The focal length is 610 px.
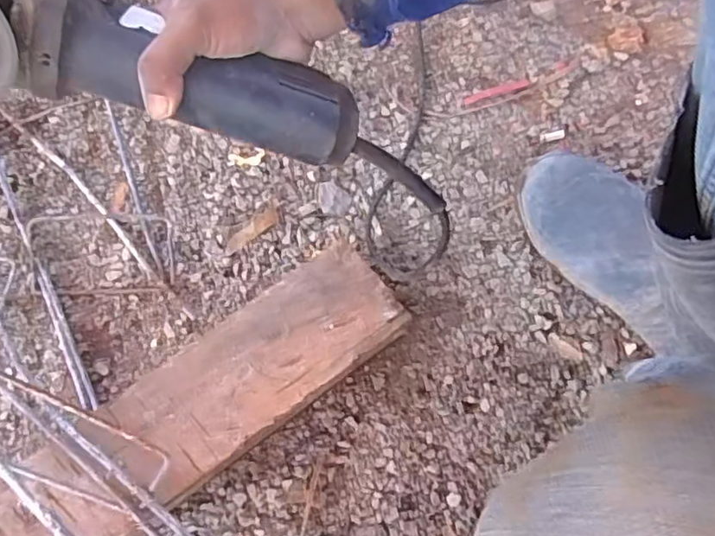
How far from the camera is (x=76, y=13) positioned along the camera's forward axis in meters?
0.323

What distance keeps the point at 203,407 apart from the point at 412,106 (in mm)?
400

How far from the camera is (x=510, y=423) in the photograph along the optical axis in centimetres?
57.7

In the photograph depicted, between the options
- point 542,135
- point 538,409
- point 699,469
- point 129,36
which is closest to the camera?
point 699,469

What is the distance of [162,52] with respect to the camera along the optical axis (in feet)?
1.044

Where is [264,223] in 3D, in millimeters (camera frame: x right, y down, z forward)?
(-98, -46, 614)

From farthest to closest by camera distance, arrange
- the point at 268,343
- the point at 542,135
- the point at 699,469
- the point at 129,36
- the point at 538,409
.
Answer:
1. the point at 542,135
2. the point at 538,409
3. the point at 268,343
4. the point at 129,36
5. the point at 699,469

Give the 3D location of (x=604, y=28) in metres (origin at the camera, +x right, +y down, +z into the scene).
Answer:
(0.279, -0.280, 0.753)

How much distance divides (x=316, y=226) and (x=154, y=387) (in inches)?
9.06

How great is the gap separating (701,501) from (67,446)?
445 millimetres

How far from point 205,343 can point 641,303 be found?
0.370 metres

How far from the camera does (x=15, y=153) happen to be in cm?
61.9

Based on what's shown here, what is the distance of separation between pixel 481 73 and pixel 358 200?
0.218 meters

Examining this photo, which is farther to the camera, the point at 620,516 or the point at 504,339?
the point at 504,339

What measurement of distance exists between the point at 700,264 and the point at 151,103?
0.311 m

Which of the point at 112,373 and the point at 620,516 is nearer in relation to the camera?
the point at 620,516

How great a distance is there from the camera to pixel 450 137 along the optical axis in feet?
2.216

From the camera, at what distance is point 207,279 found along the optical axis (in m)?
0.590

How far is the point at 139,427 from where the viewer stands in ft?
1.590

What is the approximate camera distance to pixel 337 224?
0.629 m

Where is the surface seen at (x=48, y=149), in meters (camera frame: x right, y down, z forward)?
(-0.338, -0.129, 0.619)

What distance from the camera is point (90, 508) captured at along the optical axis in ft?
1.504

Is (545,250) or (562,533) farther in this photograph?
(545,250)
